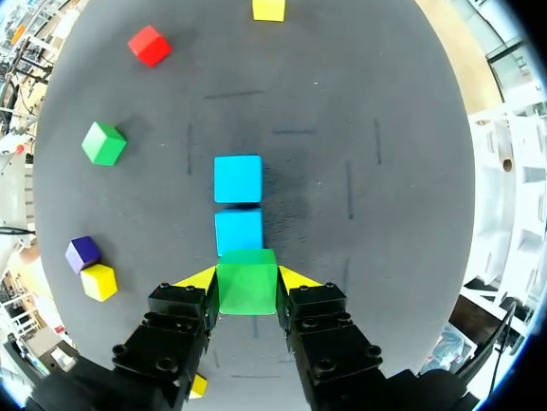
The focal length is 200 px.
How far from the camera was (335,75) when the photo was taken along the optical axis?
0.145m

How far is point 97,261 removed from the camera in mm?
155

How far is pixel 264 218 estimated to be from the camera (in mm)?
157

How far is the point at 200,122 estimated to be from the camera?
148 mm

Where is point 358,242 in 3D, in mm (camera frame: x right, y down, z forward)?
(74, 32, 160)

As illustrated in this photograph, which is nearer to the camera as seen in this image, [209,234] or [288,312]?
[288,312]

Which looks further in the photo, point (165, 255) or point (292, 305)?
point (165, 255)

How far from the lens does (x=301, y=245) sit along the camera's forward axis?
15.9cm

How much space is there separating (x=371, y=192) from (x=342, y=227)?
0.127 ft

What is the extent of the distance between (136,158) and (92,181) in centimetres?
7.2

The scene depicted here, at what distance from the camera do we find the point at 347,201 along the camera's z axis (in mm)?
156

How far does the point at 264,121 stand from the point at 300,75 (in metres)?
0.055

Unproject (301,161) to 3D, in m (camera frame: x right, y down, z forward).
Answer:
(0.022, -0.034, 0.153)

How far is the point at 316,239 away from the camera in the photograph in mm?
159

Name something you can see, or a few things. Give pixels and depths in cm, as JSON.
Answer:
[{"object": "green cube", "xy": [247, 281], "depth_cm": 9.4}]

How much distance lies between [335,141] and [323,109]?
0.094ft

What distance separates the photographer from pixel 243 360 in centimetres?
17.1
